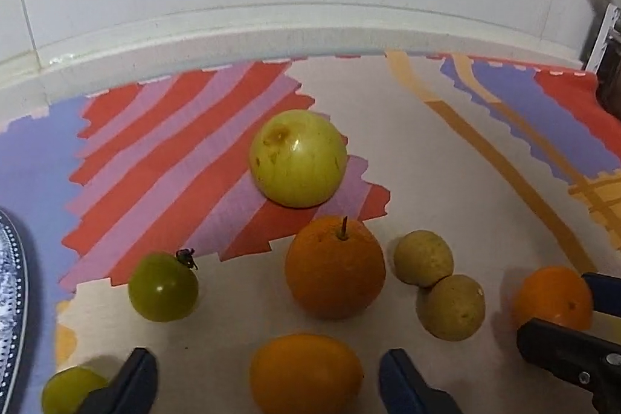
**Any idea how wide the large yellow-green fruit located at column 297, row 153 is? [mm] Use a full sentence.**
From the image, the width of the large yellow-green fruit located at column 297, row 153 is estimated at 46 mm.

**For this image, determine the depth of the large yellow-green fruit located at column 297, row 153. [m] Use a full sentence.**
The camera sees the large yellow-green fruit located at column 297, row 153 at a depth of 0.163 m.

